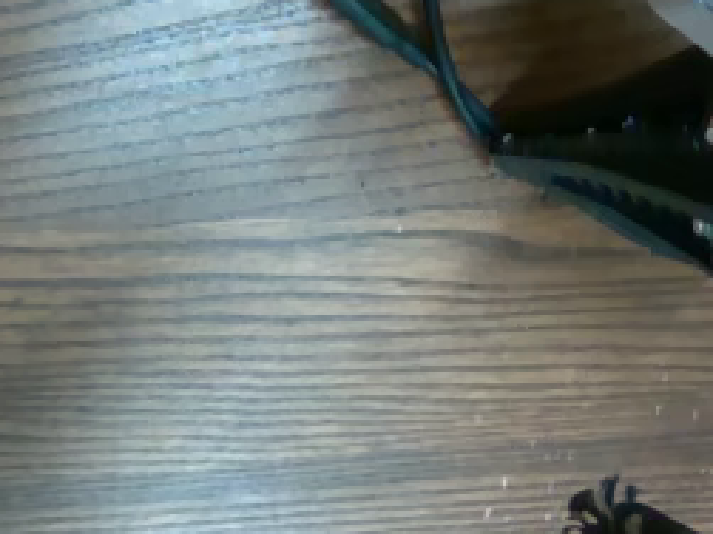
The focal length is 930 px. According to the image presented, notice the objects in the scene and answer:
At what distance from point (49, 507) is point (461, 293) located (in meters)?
0.14

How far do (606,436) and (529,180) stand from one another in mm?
89

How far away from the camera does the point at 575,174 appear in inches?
9.98

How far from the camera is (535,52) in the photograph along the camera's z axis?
28.0cm

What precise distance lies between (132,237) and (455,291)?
0.321 ft

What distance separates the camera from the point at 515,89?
0.28 m

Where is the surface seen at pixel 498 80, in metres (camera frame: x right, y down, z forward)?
(0.039, -0.054, 0.278)

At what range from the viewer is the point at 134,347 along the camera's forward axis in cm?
25.8

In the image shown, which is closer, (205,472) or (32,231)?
(32,231)

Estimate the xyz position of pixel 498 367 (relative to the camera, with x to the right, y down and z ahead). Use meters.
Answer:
(0.041, 0.030, 0.296)

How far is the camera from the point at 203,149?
0.831ft

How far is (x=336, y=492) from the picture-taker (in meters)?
0.29

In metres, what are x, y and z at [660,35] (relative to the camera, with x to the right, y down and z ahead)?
(0.086, -0.068, 0.291)

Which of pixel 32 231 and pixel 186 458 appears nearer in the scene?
pixel 32 231

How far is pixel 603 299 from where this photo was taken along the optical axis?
0.993 feet

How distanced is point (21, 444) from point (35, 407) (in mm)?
12

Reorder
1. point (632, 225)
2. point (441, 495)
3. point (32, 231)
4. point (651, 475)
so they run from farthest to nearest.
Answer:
point (651, 475), point (441, 495), point (632, 225), point (32, 231)

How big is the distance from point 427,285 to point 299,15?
0.09 meters

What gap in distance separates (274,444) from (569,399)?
9.3 centimetres

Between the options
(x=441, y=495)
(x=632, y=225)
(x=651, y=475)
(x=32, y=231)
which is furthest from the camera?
(x=651, y=475)

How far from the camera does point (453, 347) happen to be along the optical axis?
29.0 centimetres

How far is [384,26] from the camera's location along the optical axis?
0.857ft

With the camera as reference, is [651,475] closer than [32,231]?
No
